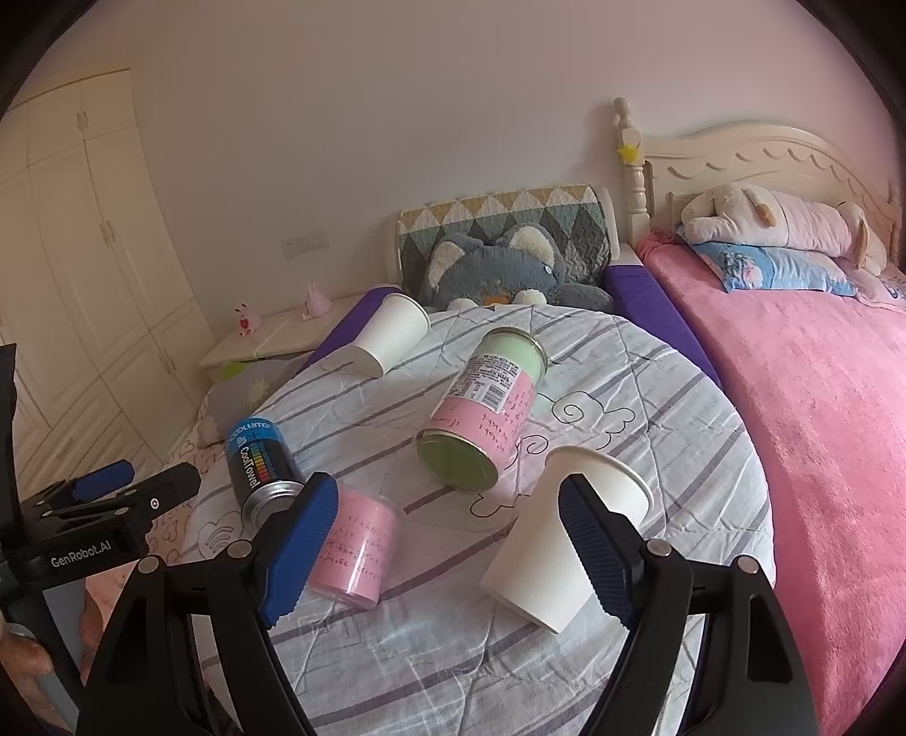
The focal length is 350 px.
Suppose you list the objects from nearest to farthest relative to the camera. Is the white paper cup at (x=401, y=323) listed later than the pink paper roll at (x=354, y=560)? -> yes
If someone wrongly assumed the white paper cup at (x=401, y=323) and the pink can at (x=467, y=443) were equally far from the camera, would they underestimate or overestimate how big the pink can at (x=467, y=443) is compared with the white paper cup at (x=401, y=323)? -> overestimate
